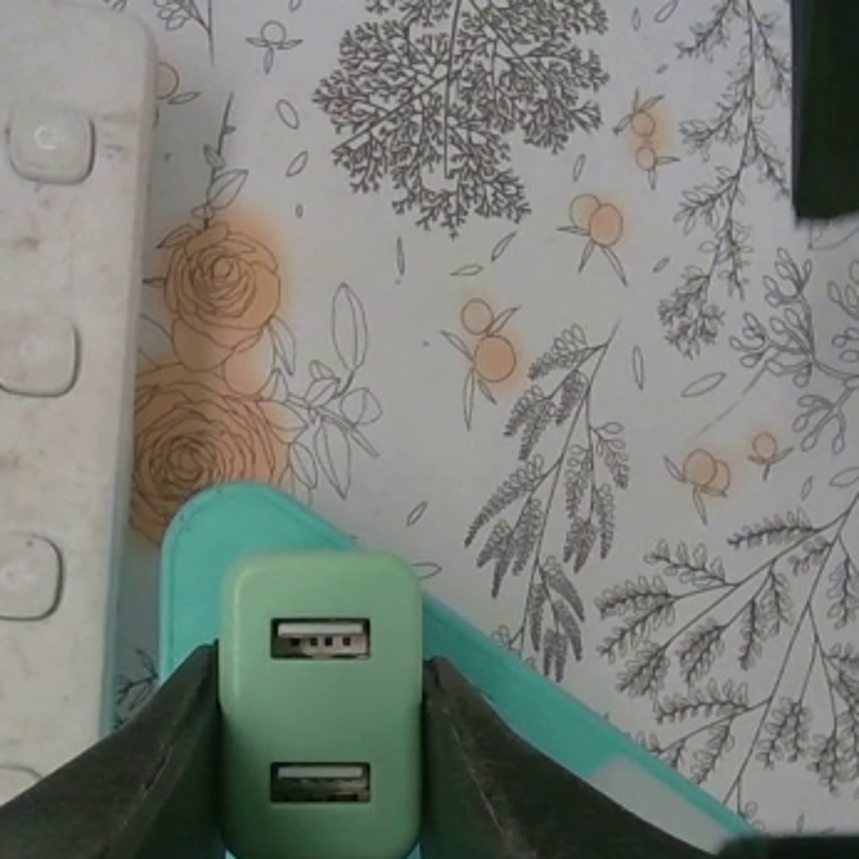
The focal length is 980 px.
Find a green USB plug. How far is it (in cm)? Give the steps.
Location: (319, 679)
Endpoints: (222, 708), (418, 708)
Size in pixels = 418 - 222 = 196 px
Physical size ≈ 2.4 cm
Distance from the camera = focal length × physical size / size in pixels = 980 × 2.4 / 196 = 12.0 cm
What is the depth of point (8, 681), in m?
0.176
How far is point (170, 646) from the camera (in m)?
0.168
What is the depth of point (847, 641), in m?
0.253
